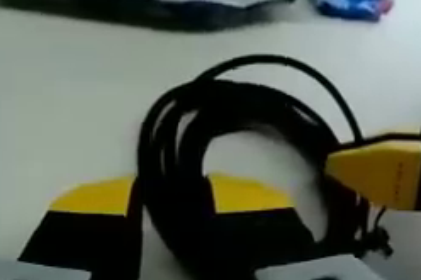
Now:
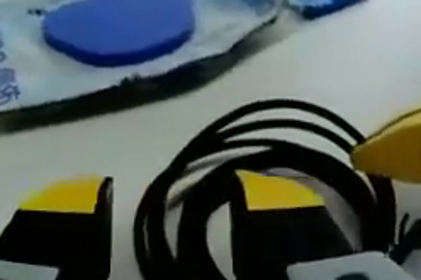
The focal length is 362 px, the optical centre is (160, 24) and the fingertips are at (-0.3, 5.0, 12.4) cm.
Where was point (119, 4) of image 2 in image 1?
out of view
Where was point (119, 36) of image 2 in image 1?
out of view
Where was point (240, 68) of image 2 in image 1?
[248, 30]
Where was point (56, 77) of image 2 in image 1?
out of view
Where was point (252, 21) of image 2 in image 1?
out of view
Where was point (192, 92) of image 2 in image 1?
[198, 34]
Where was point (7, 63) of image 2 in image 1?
out of view
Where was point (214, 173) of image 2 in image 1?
[210, 113]
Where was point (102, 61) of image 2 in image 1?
out of view
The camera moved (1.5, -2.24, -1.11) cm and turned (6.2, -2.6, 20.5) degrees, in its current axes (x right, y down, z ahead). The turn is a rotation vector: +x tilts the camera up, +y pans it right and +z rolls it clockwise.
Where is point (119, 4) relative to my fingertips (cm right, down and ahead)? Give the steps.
Match in image 1: out of view, so can't triangulate
Estimated depth ≈ 25.6 cm
Right of the camera = (x − centre x) × depth ÷ focal length = (119 − 160) × 25.6 ÷ 362 = -2.9 cm
Down from the camera = (y − centre y) × depth ÷ focal length = (4 − 24) × 25.6 ÷ 362 = -1.4 cm
Offset = (right, down, depth) − fingertips = (-2.9, -1.4, 25.6) − (-0.3, 5.0, 12.4) = (-2.6, -6.4, 13.2) cm
Between the fingers? no
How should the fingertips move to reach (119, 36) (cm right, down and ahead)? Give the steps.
Match in image 1: out of view, so can't triangulate
Estimated depth ≈ 22.5 cm
Right of the camera = (x − centre x) × depth ÷ focal length = (119 − 160) × 22.5 ÷ 362 = -2.5 cm
Down from the camera = (y − centre y) × depth ÷ focal length = (36 − 24) × 22.5 ÷ 362 = 0.7 cm
Offset = (right, down, depth) − fingertips = (-2.5, 0.7, 22.5) − (-0.3, 5.0, 12.4) = (-2.2, -4.3, 10.1) cm
Between the fingers? no
